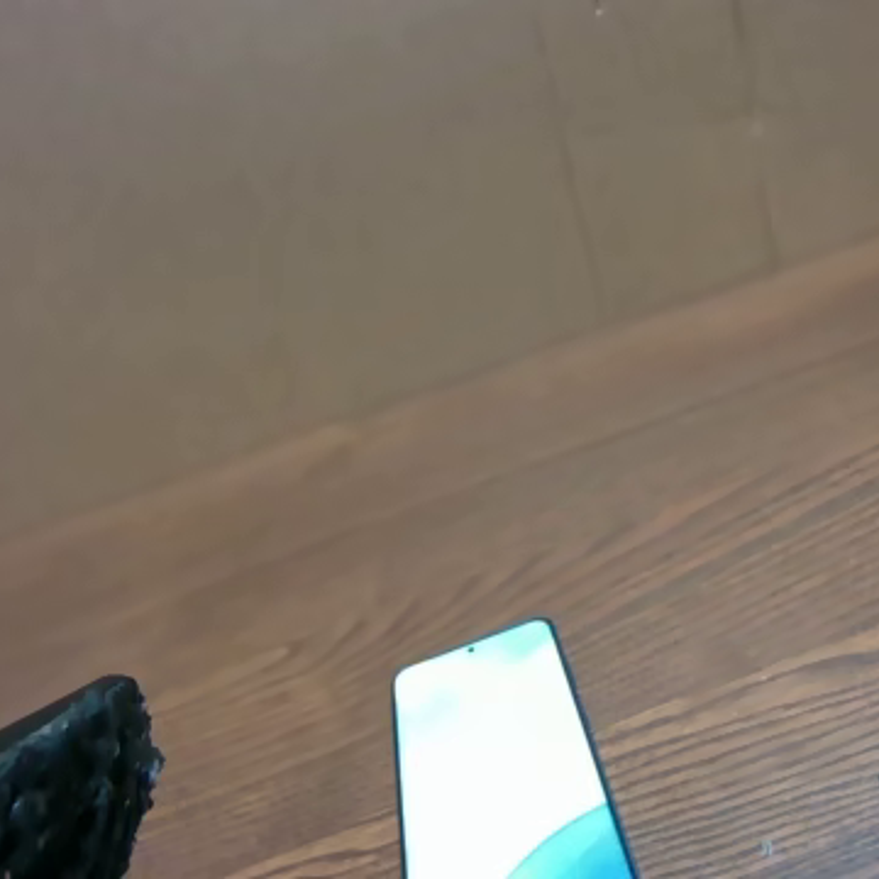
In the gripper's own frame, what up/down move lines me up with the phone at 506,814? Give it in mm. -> Down 163 millimeters.
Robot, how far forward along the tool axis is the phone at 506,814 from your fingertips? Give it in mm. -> Approx. 117 millimeters.
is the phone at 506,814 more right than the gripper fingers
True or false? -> false
